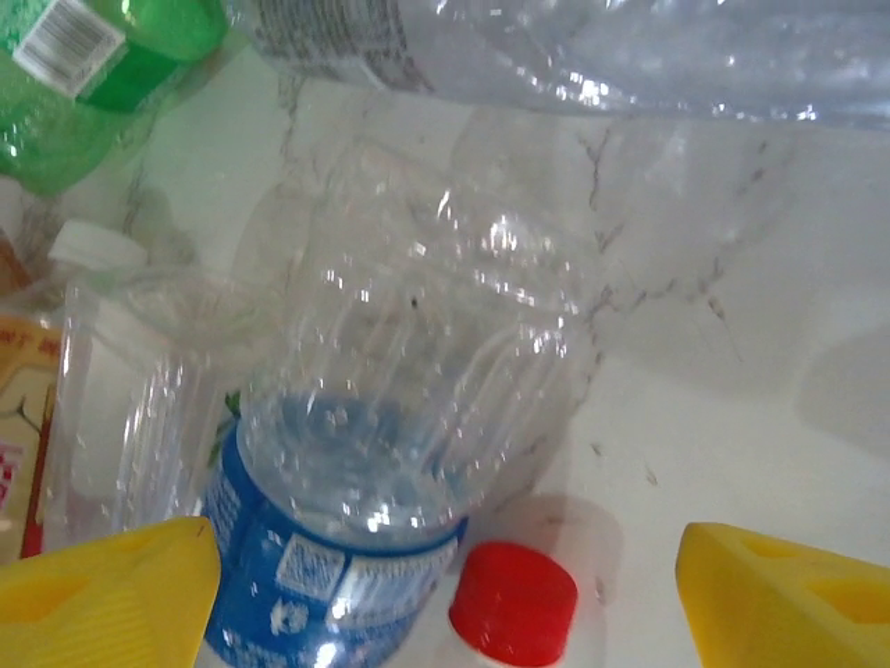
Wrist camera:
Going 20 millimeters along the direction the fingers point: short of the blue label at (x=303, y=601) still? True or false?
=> false
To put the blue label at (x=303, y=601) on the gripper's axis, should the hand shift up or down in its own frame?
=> down
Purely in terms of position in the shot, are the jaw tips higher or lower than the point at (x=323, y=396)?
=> lower
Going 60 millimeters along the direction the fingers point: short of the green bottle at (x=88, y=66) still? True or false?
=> true
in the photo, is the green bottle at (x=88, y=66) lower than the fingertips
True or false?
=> false
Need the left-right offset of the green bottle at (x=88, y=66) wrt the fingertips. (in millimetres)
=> 107 millimeters left
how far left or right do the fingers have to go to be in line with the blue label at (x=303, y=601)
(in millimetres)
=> 30 millimeters left
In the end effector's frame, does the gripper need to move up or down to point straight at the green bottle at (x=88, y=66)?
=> up
